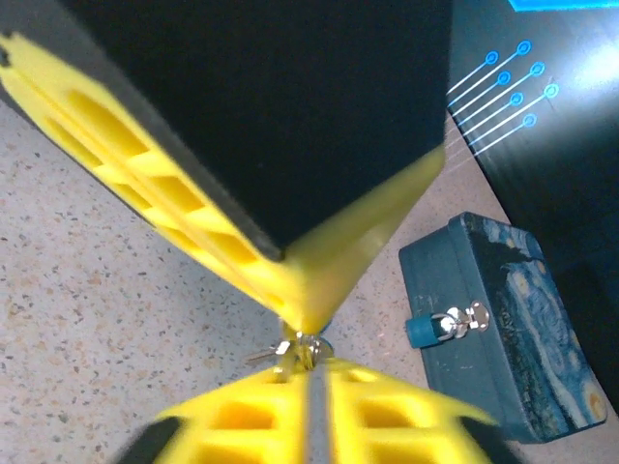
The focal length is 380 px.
<question>Report fingertip-to-padlock @ (426, 329) range.</question>
<answer>Approximately 0.237 m</answer>
<question>How far is the fingertip position from the dark-blue painted tin @ (513, 329)?</question>
<answer>Approximately 0.242 m</answer>
